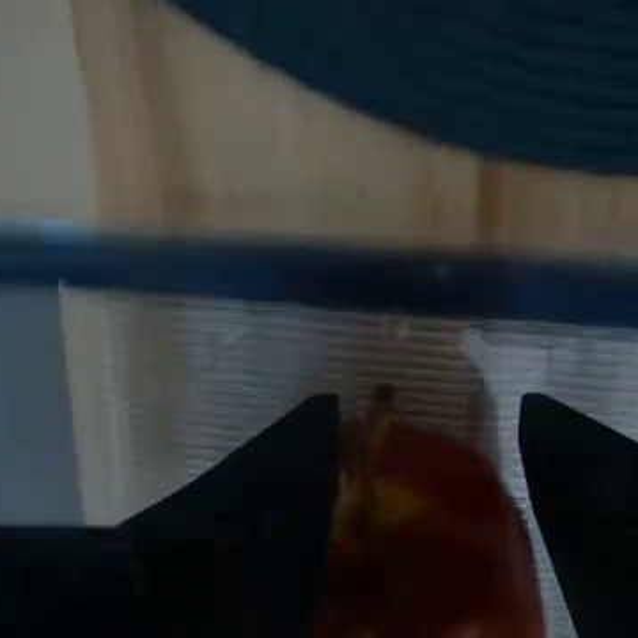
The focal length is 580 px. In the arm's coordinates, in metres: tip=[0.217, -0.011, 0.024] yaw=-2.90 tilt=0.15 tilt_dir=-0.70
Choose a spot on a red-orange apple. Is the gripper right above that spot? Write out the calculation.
Red-orange apple: pixel (429, 534)
Going straight down, the gripper lands at: (442, 362)
Offset right in the image: about -0.002 m
Offset up in the image: about -0.024 m
Image right, in the arm's axes = (cos(yaw), sin(yaw)) = (cos(-2.90), sin(-2.90)) = (-0.971, -0.239)
Image up, in the arm's axes = (-sin(yaw), cos(yaw)) = (0.239, -0.971)
Move = offset right * image right + offset up * image up = -0.002 * (-0.971, -0.239) + (-0.024) * (0.239, -0.971) = (-0.004, 0.024) m
Target = tip + move = (0.217, -0.011) + (-0.004, 0.024) = (0.213, 0.013) m
Distance to move = sqrt((-0.004)^2 + 0.024^2) = 0.024 m
Lined up (within 0.02 m)? 0.024 >= 0.02, so no
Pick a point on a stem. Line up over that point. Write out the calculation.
Stem: pixel (381, 404)
Going straight down, the gripper lands at: (442, 362)
Offset right in the image: about -0.015 m
Offset up in the image: about -0.013 m
Image right, in the arm's axes = (cos(yaw), sin(yaw)) = (cos(-2.90), sin(-2.90)) = (-0.971, -0.239)
Image up, in the arm's axes = (-sin(yaw), cos(yaw)) = (0.239, -0.971)
Move = offset right * image right + offset up * image up = -0.015 * (-0.971, -0.239) + (-0.013) * (0.239, -0.971) = (0.011, 0.016) m
Target = tip + move = (0.217, -0.011) + (0.011, 0.016) = (0.228, 0.005) m
Distance to move = sqrt(0.011^2 + 0.016^2) = 0.019 m
Lined up before moving (within 0.02 m)? 0.019 < 0.02, so yes
